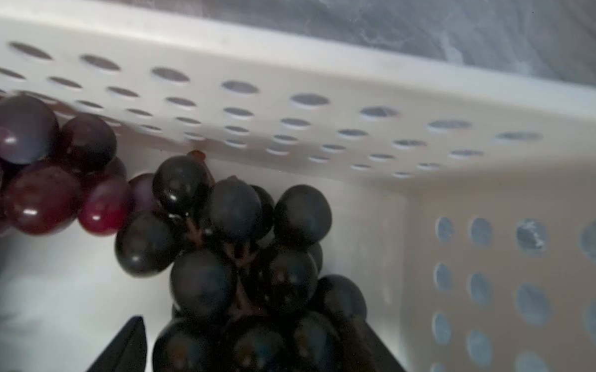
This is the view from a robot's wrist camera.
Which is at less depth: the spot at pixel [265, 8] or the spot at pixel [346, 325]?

the spot at pixel [346, 325]

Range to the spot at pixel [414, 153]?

4.0 in

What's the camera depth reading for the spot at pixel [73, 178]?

3.5 in

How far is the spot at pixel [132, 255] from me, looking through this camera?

3.8 in

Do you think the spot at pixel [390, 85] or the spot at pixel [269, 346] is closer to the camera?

the spot at pixel [390, 85]

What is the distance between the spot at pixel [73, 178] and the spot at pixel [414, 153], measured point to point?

3.9 in

